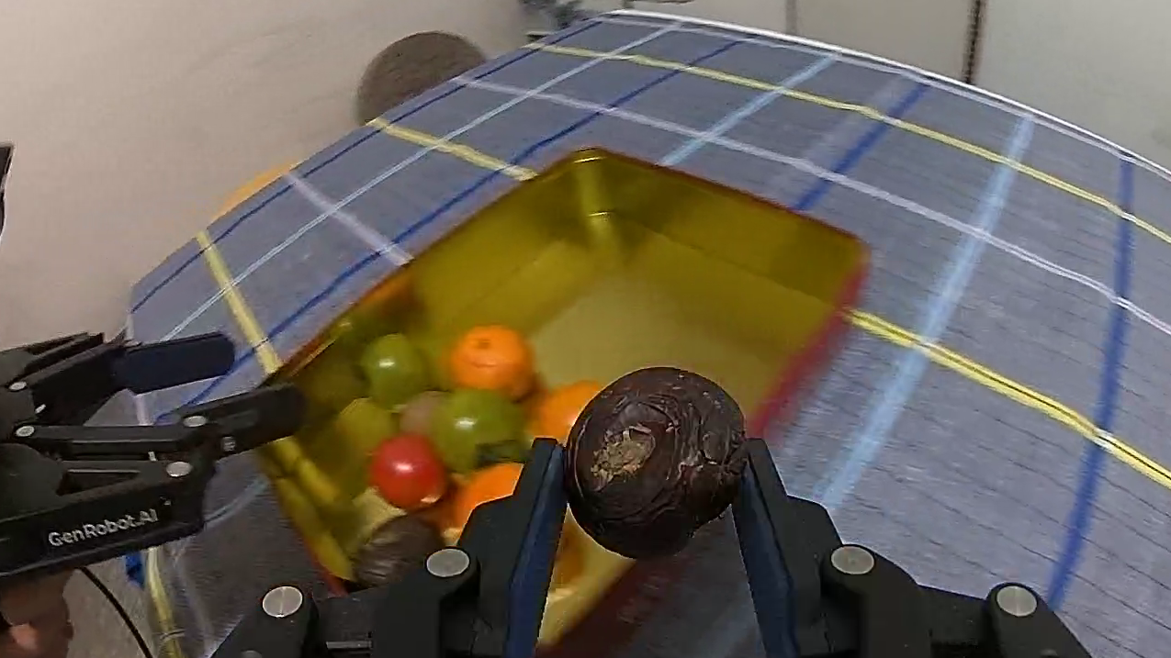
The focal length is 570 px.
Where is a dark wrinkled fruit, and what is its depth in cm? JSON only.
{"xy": [657, 460], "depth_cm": 10.1}
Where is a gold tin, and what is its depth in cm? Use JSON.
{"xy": [726, 224], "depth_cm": 28.0}
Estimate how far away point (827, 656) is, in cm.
6.2
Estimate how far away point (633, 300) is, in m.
0.287
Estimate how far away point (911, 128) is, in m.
0.393
